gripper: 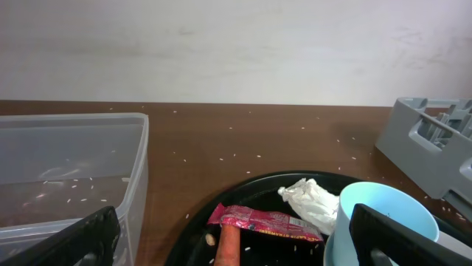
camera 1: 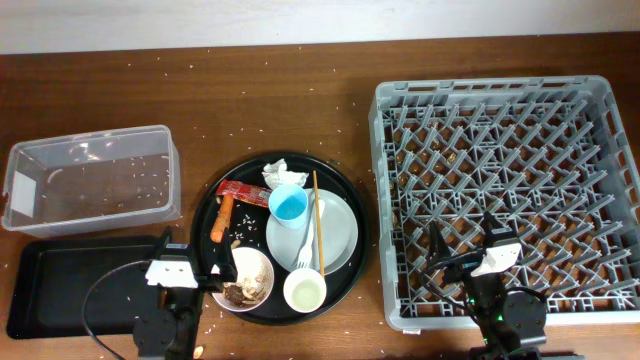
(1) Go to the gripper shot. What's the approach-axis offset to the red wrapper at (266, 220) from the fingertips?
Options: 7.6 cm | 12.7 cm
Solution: 12.7 cm
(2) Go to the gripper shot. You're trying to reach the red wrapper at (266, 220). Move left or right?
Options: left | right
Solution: right
